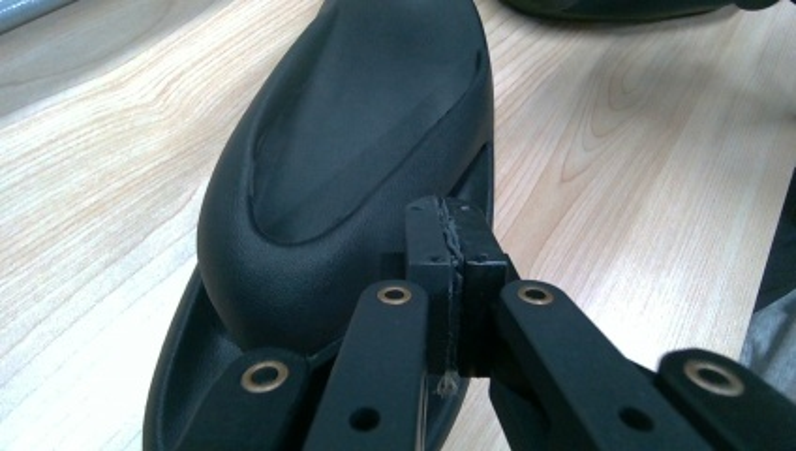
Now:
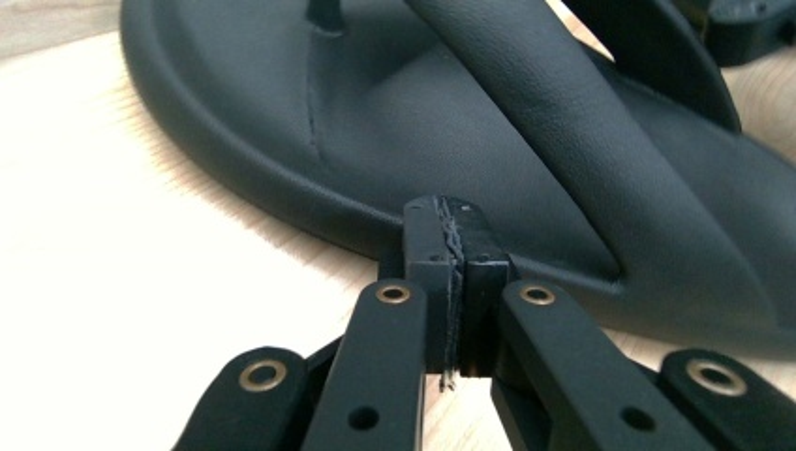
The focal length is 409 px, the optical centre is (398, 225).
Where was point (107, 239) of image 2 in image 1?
[52, 248]
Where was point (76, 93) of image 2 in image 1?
[20, 148]
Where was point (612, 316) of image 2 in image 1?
hidden
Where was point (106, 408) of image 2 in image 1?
[58, 357]
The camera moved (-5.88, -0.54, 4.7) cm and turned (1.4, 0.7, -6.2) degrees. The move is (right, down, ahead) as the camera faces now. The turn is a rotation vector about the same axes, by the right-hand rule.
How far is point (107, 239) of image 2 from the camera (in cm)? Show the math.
In image 1: (52, 248)
Lens distortion: small
With the camera's turn undone = (52, 248) rotated by (-1.4, -0.7, 6.2) degrees = (42, 220)
Parallax in x = 42 - 107 = -65 px
Pixels from centre = 42 - 398 = -356 px
Depth = (focal length * move right - pixels from centre * move ahead) / parallax = (409 * (-5.88) - (-356) * 4.7) / (-65) = (-2404.92 - (-1673.2)) / (-65) = -731.72 / (-65) = 11.3 cm
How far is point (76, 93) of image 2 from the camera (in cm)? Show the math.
In image 1: (20, 148)
Lens distortion: small
With the camera's turn undone = (20, 148) rotated by (-1.4, -0.7, 6.2) degrees = (23, 117)
Parallax in x = 23 - 76 = -53 px
Pixels from centre = 23 - 398 = -375 px
Depth = (focal length * move right - pixels from centre * move ahead) / parallax = (409 * (-5.88) - (-375) * 4.7) / (-53) = (-2404.92 - (-1762.5)) / (-53) = -642.42 / (-53) = 12.1 cm
